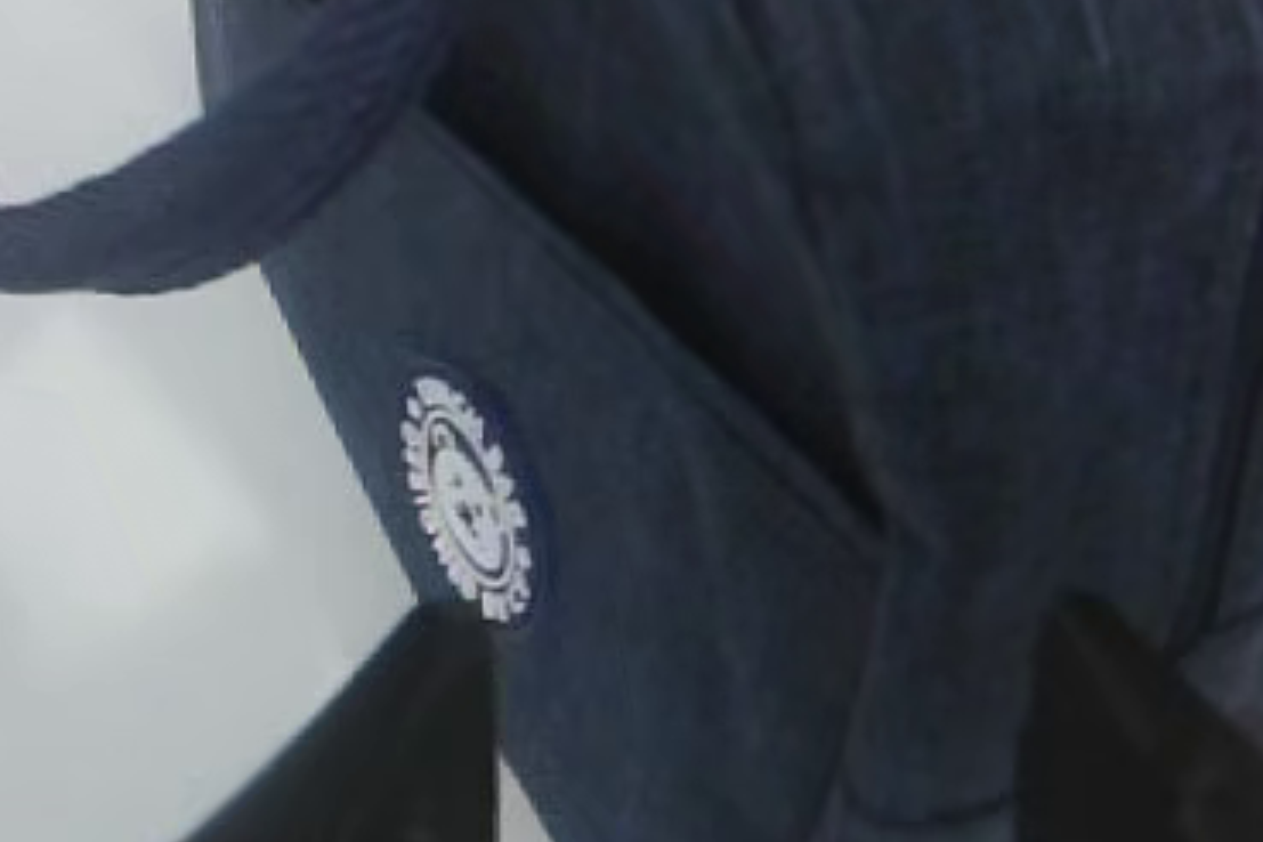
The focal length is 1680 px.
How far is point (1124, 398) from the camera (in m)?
0.145
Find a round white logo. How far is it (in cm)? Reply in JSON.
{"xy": [463, 484], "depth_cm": 22.4}
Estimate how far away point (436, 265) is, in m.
0.208
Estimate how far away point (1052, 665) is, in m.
0.106
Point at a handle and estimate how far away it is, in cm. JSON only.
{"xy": [227, 189], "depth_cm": 17.2}
